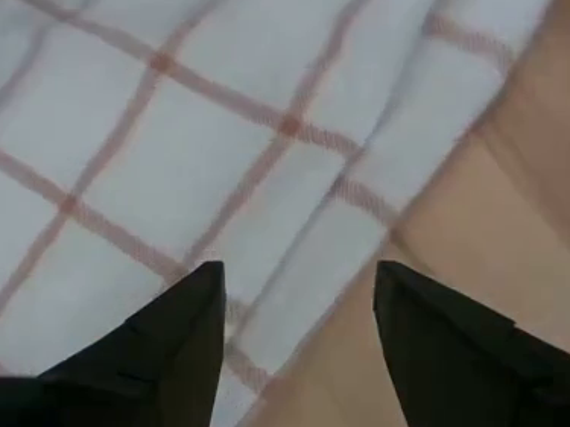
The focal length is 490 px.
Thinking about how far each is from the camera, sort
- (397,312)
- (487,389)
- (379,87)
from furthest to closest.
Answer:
(379,87) > (397,312) > (487,389)

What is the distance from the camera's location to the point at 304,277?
166 millimetres

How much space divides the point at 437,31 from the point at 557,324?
10.1 cm

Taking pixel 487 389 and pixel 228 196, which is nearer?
pixel 487 389

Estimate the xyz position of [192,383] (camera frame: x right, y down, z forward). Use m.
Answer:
(-0.014, 0.026, 0.075)

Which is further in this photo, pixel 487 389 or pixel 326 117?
pixel 326 117

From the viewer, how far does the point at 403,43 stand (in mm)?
166

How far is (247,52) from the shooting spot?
0.183m

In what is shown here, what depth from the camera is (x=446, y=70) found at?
0.559ft

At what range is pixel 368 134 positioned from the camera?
17.1 centimetres

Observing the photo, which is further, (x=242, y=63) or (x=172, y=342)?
(x=242, y=63)

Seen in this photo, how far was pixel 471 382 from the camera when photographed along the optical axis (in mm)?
68

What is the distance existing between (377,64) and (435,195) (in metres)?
0.048

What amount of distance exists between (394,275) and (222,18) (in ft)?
0.445

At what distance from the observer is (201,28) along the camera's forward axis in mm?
191

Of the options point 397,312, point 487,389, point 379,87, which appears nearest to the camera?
point 487,389

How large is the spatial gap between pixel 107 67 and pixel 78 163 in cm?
4.1

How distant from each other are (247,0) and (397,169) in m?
0.088

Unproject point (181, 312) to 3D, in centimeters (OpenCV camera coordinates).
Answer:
(-1.7, 1.6, 7.8)

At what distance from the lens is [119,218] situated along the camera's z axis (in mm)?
179

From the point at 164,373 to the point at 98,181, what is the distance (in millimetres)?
138

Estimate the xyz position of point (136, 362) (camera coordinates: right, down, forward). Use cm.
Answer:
(-1.9, 1.9, 6.2)

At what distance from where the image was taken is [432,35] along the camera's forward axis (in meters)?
0.172
